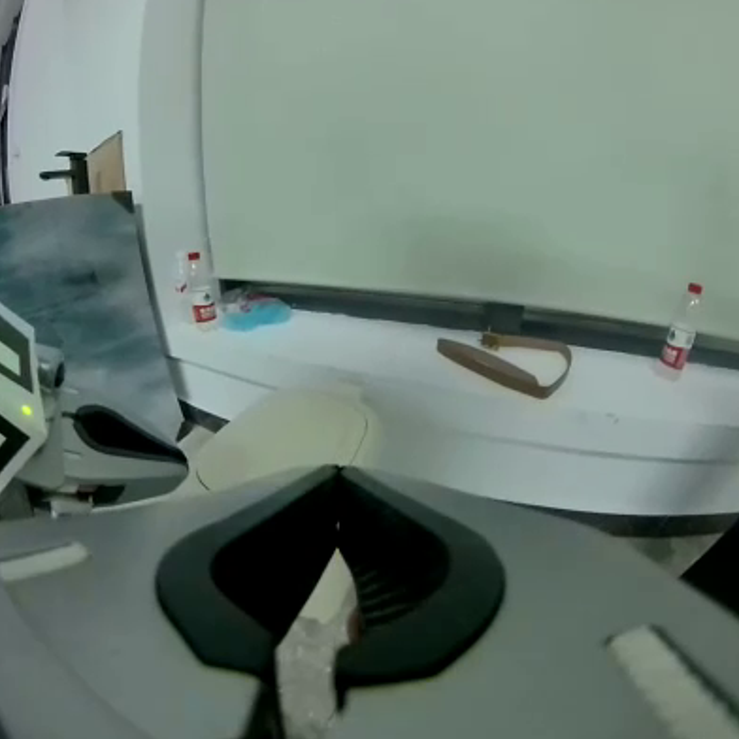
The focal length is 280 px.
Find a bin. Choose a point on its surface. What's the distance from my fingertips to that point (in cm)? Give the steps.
Where the fingertips would meet: at (323, 463), depth ≈ 10.7 cm
Bin: at (279, 428), depth ≈ 39.0 cm
Ahead = object depth - fingertip depth = 39.0 - 10.7 = 28.3 cm
Right of the fingertips ≈ -8.0 cm
Down from the fingertips ≈ 9.0 cm
Straight-line distance = √(ahead² + right² + down²) = √(28.3² + (-8.0)² + 9.0²) = 30.8 cm
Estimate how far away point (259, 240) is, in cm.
79.1
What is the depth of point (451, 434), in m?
0.541
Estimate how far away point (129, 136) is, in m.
0.599
